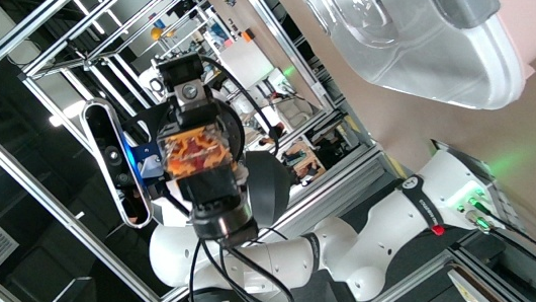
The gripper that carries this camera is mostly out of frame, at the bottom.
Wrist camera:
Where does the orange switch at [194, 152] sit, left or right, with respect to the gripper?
left
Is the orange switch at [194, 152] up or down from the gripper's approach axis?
up
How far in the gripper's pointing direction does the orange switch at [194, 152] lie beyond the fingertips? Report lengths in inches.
roughly 2.7in
